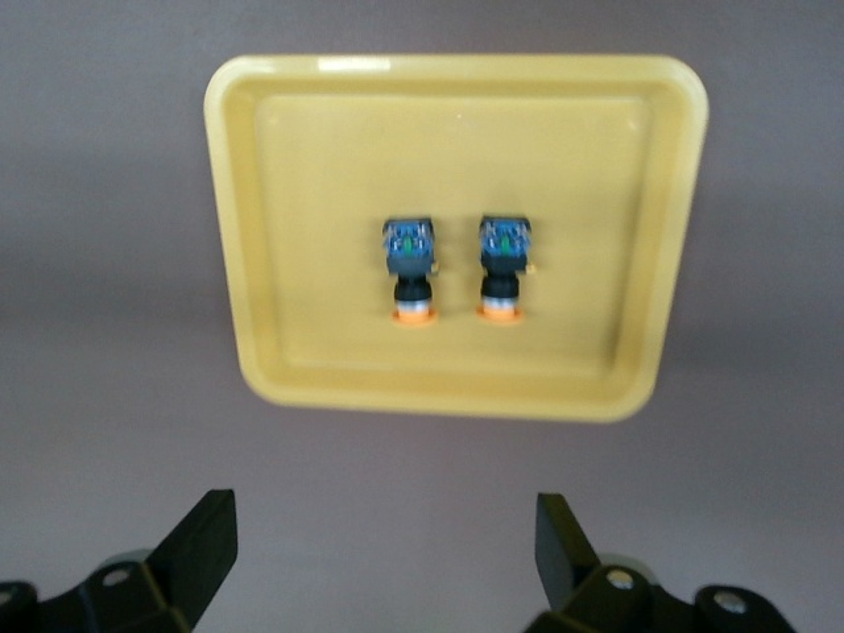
Query: What's the camera depth reading for the yellow tray seen at column 330, row 145? Give it in centimeters. Round it. Tell me briefly.
Result: It's about 37 centimetres away.
Query: What's the left-right and up-down distance between where the gripper is pointing and the yellow tray seen at column 330, row 145? Give it in centimeters. Round it. Tell me briefly.
Result: Jog 6 centimetres to the left and 16 centimetres up.
